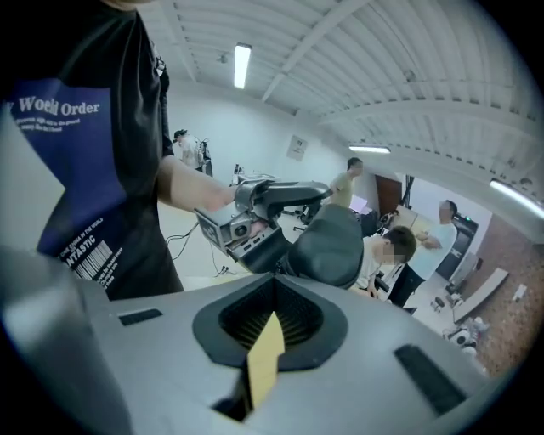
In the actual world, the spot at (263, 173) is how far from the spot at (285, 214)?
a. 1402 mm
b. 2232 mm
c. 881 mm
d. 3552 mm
a. 1402 mm
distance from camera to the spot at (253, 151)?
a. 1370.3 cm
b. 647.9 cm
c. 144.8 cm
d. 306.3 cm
d. 306.3 cm
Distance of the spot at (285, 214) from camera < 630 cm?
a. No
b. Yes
b. Yes
